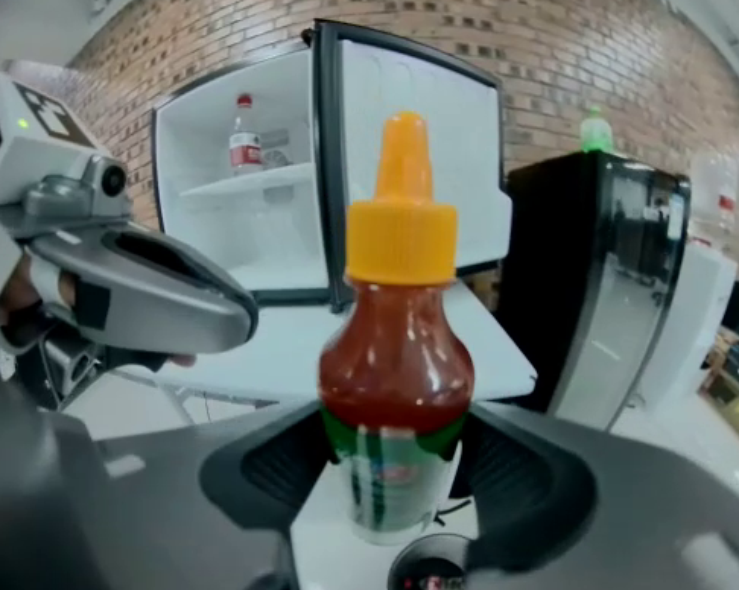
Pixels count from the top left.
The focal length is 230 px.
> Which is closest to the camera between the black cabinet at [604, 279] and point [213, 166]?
The black cabinet at [604, 279] is in front.
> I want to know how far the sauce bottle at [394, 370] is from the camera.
6.2 centimetres or so.
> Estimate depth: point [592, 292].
About 33.8 centimetres.
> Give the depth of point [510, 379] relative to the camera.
Close to 21.5 centimetres.
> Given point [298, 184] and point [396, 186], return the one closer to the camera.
I'd say point [396, 186].
